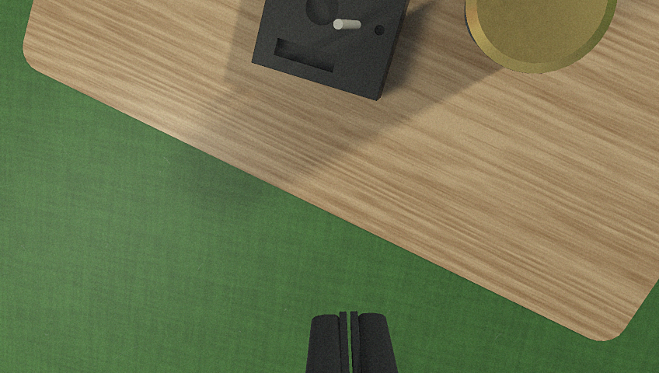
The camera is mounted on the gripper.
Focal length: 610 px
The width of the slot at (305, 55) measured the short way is 1.0 cm.
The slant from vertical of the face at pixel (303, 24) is 90 deg.
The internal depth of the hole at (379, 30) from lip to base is 0.5 cm.
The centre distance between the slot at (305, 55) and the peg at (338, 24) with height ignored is 3.5 cm.
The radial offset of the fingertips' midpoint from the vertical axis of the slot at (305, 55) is 8.4 cm.
